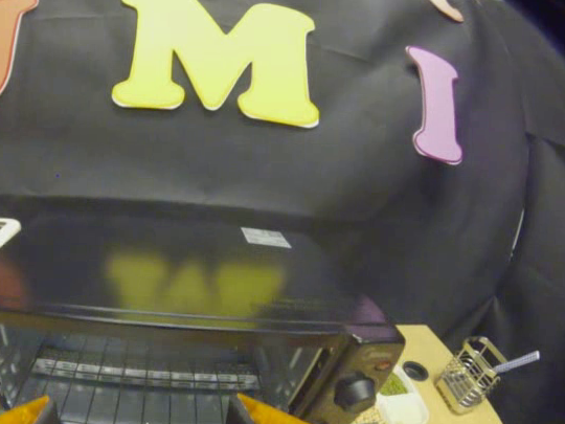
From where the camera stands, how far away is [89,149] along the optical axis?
40.8cm

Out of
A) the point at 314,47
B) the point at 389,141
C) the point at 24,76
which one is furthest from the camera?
the point at 389,141

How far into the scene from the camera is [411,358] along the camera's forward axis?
41.8cm

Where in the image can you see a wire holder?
[474, 373]

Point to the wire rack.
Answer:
(137,391)

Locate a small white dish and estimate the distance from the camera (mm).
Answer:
(402, 408), 314 mm

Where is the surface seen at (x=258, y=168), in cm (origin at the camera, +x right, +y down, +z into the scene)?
(-3.1, -7.3, 49.5)

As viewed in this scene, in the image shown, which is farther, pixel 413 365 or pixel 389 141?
pixel 389 141

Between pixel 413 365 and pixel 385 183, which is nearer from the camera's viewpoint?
pixel 413 365

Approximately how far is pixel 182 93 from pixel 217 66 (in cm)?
7.1

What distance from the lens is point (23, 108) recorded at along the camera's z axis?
35.8cm

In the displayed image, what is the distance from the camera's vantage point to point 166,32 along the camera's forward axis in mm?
404

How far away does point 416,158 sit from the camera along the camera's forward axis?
59.1 cm

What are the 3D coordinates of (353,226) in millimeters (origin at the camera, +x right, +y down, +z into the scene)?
(124, 23, 574)

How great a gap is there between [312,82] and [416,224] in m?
0.343

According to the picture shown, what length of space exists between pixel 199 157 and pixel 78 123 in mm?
179

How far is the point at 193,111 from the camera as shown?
0.449m

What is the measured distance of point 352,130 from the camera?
0.535 m

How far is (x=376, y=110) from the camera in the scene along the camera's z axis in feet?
1.777

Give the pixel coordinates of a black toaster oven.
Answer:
(189, 312)
